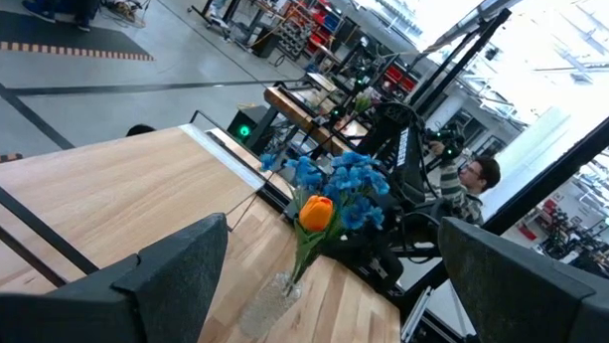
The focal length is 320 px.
Operator: Which is closest to the camera between the surface at x=298, y=49 and the surface at x=112, y=80? Reply in plain English.
Robot: the surface at x=112, y=80
Operator: how far away is the surface at x=543, y=141 from the camera in this shot
Answer in m. Reply in plain English.
Robot: About 3.82 meters from the camera.
Operator: So is the surface at x=226, y=19 further from the camera than 8.5 meters, would you say?
Robot: No
